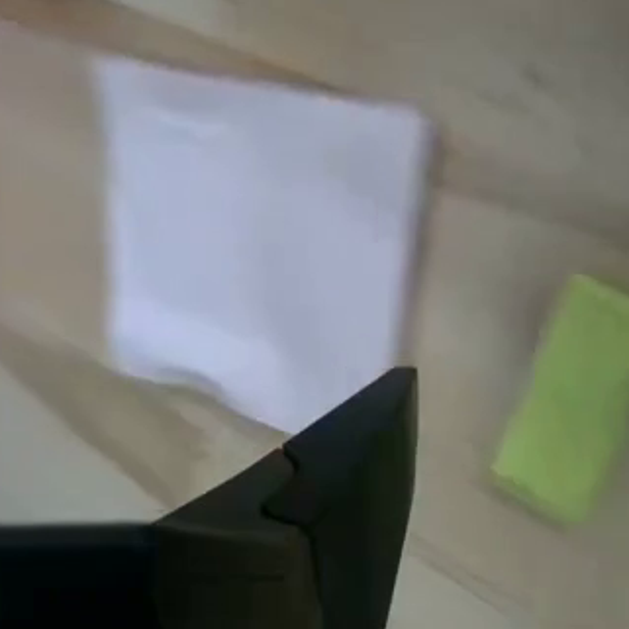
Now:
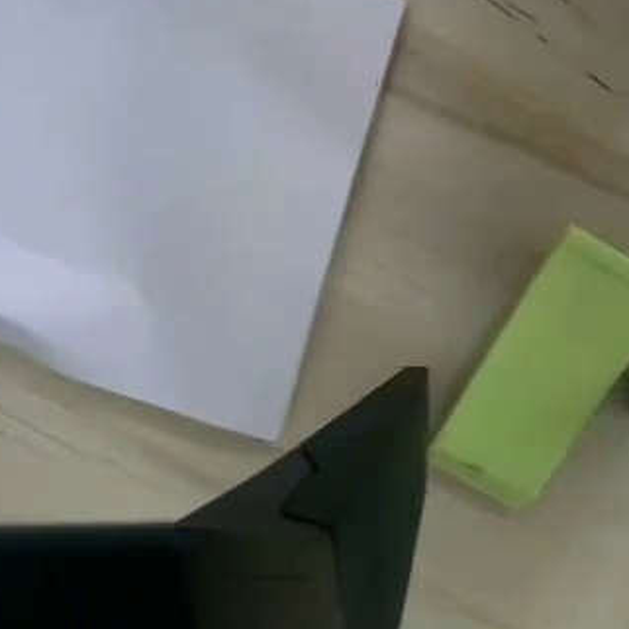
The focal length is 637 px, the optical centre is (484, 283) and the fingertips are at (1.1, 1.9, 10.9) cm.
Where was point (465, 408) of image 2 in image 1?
[511, 436]
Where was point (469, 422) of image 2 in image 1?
[516, 447]
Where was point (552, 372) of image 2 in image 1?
[578, 400]
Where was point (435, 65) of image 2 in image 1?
[469, 160]
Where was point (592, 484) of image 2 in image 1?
out of view
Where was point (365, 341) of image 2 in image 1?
[438, 382]
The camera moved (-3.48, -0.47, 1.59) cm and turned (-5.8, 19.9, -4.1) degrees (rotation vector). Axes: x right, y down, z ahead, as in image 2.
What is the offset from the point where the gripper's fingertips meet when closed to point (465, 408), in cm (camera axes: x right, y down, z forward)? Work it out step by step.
In image 1: (511, 436)
Lens distortion: small
Without the rotation = (511, 436) rotated by (5.8, -19.9, 4.1) degrees = (276, 368)
Disparity in x = 276 - 465 = -189 px
Pixels from centre = 276 - 484 = -208 px
Depth = (focal length * move right - pixels from centre * move ahead) / disparity = (637 * (-3.48) - (-208) * 1.59) / (-189) = (-2216.76 - (-330.72)) / (-189) = -1886.04 / (-189) = 10.0 cm
Right of the camera = (x - centre x) * depth / focal length = (465 - 484) * 10.0 / 637 = -0.3 cm
Down from the camera = (y - centre y) * depth / focal length = (408 - 283) * 10.0 / 637 = 2.0 cm
From the fingertips = (right, down, depth) - fingertips = (-0.3, 2.0, 10.0) - (1.1, 1.9, 10.9) = (-1.4, 0.1, -0.9) cm
Would the fingertips close on that exact spot? yes
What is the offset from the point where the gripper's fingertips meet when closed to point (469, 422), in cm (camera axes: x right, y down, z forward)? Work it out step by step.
In image 1: (516, 447)
Lens distortion: small
Without the rotation = (516, 447) rotated by (5.8, -19.9, 4.1) degrees = (281, 379)
Disparity in x = 281 - 469 = -188 px
Pixels from centre = 281 - 484 = -203 px
Depth = (focal length * move right - pixels from centre * move ahead) / disparity = (637 * (-3.48) - (-203) * 1.59) / (-188) = (-2216.76 - (-322.77)) / (-188) = -1893.99 / (-188) = 10.1 cm
Right of the camera = (x - centre x) * depth / focal length = (469 - 484) * 10.1 / 637 = -0.2 cm
Down from the camera = (y - centre y) * depth / focal length = (422 - 283) * 10.1 / 637 = 2.2 cm
From the fingertips = (right, down, depth) - fingertips = (-0.2, 2.2, 10.1) - (1.1, 1.9, 10.9) = (-1.3, 0.3, -0.8) cm
Would the fingertips close on that exact spot? yes
